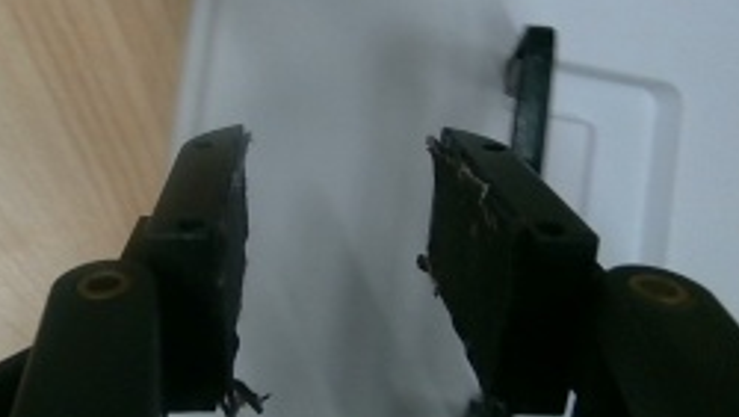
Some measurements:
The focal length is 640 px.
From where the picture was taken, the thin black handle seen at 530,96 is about 18.0 cm away.
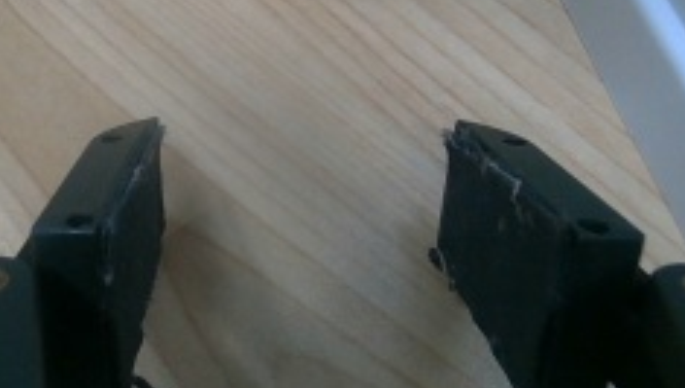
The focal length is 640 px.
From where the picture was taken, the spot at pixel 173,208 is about 11.0 cm away.
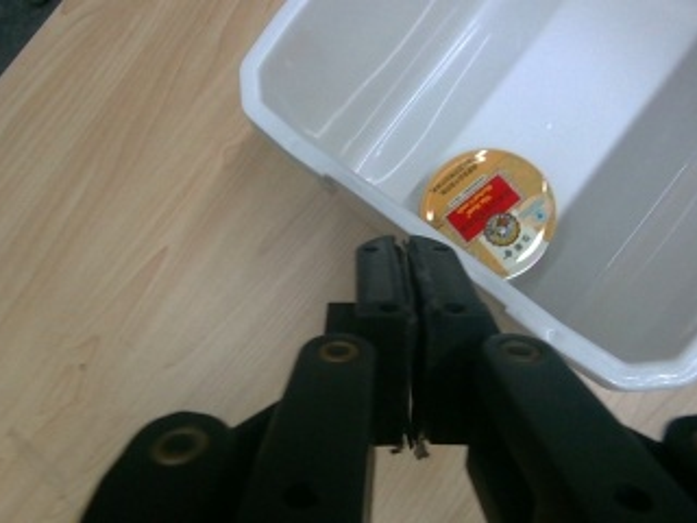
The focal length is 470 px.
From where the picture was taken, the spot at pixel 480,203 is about 24.4 cm away.
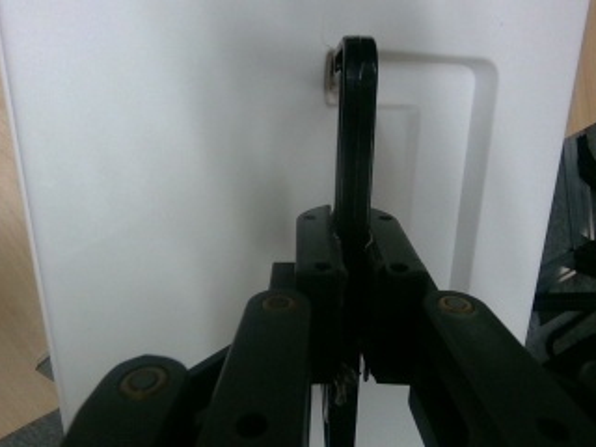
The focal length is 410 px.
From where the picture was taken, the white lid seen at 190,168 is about 18.6 cm away.
